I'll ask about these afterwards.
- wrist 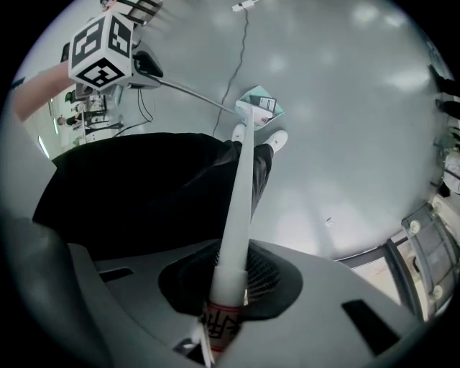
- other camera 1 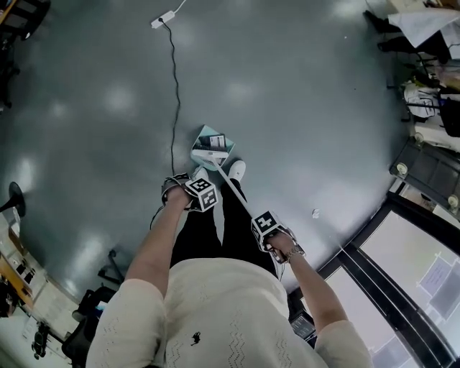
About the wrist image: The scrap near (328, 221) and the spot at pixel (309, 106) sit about 940 mm from each other.
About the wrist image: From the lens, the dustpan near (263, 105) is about 618 mm away.
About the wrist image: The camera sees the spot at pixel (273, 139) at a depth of 649 mm.
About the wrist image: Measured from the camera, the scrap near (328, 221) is 750 mm away.
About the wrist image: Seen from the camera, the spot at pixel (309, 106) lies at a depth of 505 mm.
